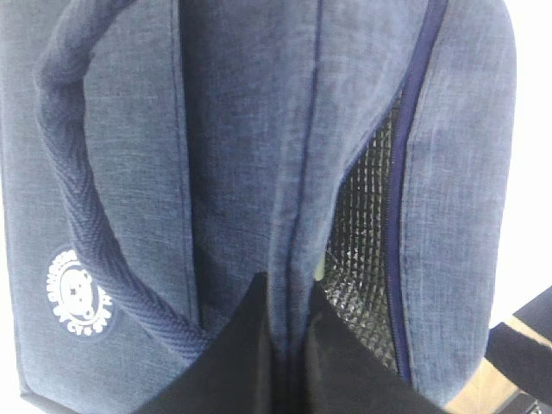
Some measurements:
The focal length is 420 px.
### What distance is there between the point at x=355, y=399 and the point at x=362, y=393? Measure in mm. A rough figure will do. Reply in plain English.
Roughly 2 mm in a straight line.

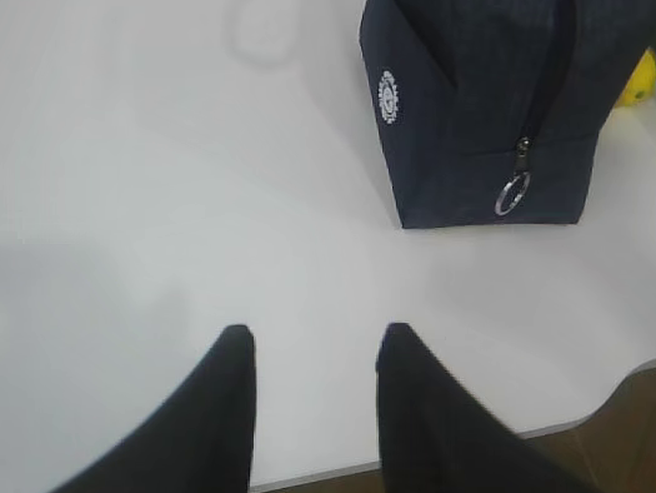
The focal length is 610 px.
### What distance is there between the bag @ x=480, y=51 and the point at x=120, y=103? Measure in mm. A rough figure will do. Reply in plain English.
Roughly 315 mm in a straight line.

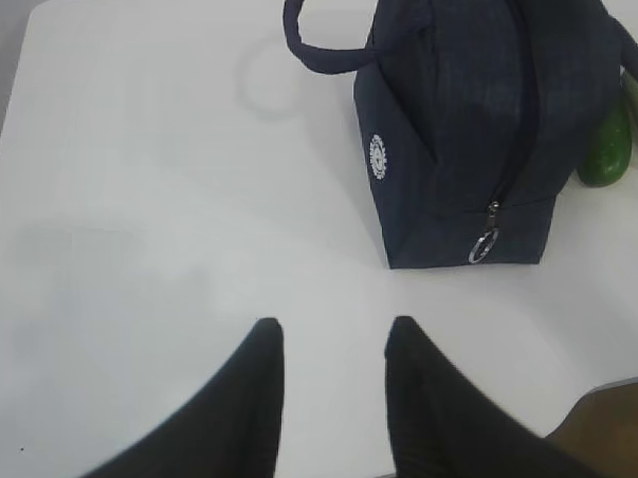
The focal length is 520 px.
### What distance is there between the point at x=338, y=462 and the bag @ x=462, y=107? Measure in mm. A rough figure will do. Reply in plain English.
Roughly 233 mm in a straight line.

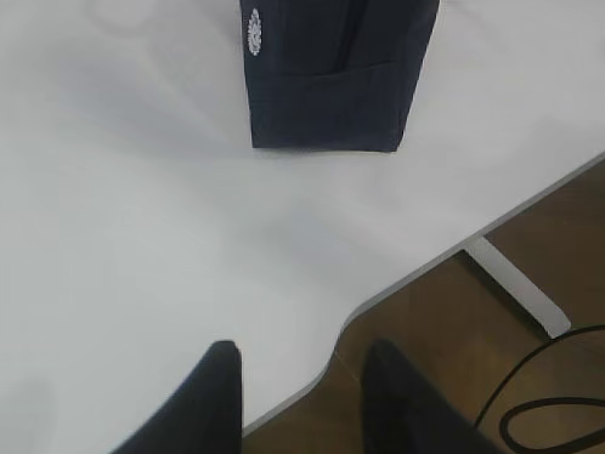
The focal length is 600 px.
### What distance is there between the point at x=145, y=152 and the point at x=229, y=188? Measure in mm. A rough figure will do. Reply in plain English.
Roughly 72 mm in a straight line.

